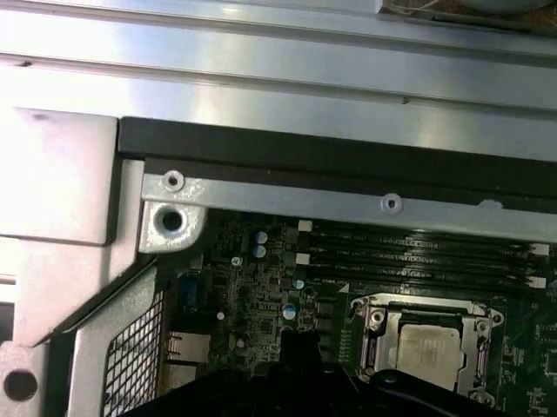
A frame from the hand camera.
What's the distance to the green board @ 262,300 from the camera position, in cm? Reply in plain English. Roughly 22.7 centimeters from the viewpoint.
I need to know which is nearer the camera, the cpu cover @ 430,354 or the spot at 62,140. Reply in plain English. Going with the spot at 62,140.
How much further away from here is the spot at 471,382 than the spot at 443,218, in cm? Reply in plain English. It's 14.3 centimeters farther away.
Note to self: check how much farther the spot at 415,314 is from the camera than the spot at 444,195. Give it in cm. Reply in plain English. Roughly 14.4 centimeters.
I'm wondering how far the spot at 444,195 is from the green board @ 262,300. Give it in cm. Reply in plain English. Estimated: 16.8 centimeters.
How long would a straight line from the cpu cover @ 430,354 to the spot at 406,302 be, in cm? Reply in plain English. Around 3.5 centimeters.
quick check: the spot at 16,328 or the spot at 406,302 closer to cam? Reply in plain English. Closer: the spot at 16,328
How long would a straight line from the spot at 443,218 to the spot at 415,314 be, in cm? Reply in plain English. 16.6 centimeters or so.
